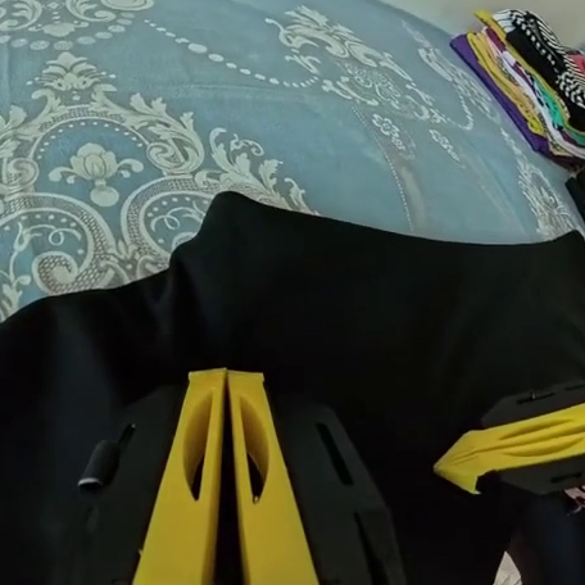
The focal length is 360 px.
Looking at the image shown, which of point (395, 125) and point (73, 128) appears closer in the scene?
point (73, 128)

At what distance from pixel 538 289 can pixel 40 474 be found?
1.689 ft

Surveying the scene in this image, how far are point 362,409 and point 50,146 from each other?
0.291 meters

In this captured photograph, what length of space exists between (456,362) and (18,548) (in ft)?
1.031

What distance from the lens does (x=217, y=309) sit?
0.192 metres

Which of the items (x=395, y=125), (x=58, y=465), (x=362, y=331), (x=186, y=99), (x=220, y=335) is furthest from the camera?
(x=395, y=125)

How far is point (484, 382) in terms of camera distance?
11.18 inches

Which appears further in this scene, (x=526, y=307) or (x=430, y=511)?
(x=526, y=307)

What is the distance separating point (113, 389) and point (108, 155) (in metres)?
0.187

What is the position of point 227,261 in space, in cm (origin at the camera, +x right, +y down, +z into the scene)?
(-3.5, -1.8, 20.0)

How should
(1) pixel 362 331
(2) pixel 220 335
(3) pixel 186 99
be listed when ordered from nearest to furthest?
(2) pixel 220 335 → (1) pixel 362 331 → (3) pixel 186 99

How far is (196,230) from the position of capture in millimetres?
246

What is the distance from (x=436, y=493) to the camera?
8.51 inches

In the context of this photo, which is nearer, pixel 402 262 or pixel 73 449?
pixel 73 449

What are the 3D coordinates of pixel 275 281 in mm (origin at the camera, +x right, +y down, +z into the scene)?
(-10, -6, 210)

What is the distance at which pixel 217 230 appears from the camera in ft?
0.672

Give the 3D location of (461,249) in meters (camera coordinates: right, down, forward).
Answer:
(0.165, -0.048, 0.346)

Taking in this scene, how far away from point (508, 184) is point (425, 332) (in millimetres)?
455

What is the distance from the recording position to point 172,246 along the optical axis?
0.762ft

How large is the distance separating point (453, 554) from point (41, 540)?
0.265 m

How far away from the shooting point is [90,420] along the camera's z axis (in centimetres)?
13.9

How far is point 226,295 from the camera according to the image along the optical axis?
0.195 metres

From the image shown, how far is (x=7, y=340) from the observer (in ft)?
0.441
